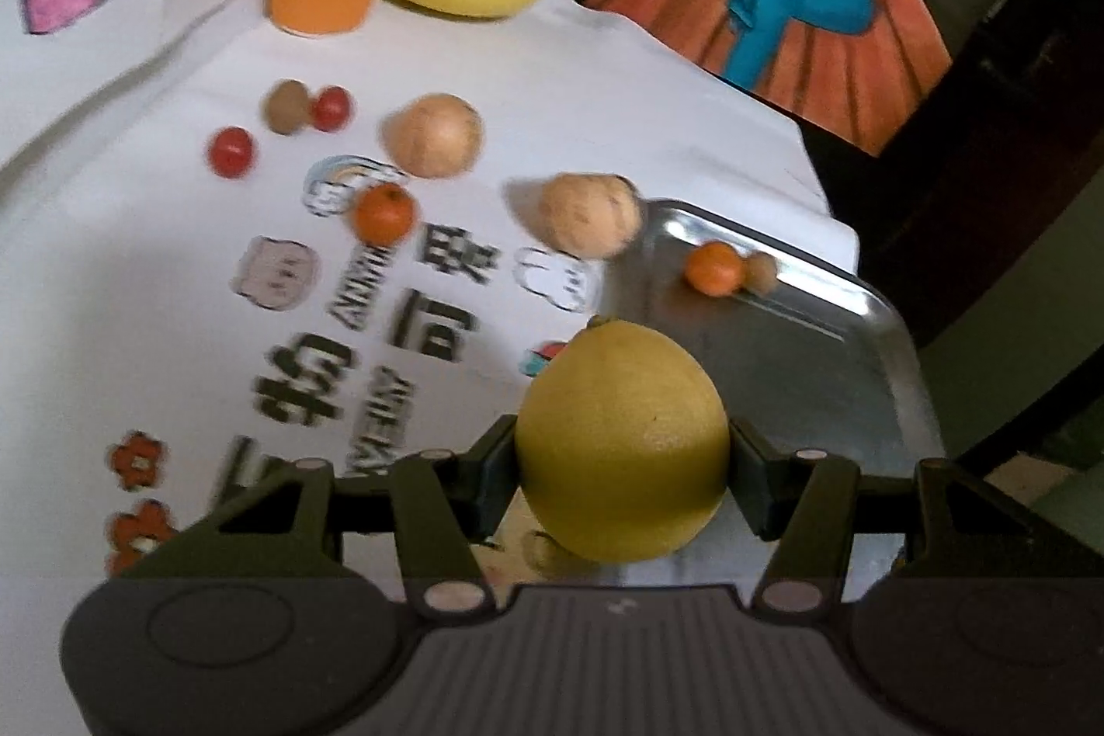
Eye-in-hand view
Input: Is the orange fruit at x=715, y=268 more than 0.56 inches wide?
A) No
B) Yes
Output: B
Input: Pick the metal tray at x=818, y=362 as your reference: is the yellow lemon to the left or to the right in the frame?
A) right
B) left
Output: B
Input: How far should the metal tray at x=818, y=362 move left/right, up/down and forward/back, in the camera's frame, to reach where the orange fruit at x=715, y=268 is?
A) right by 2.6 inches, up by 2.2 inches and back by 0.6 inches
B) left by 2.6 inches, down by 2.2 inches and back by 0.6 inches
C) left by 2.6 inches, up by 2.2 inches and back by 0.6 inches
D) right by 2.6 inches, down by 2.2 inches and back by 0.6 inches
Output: C
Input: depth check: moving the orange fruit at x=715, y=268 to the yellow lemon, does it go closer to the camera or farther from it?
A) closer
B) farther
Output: A
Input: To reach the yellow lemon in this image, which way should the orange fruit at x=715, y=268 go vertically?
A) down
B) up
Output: A
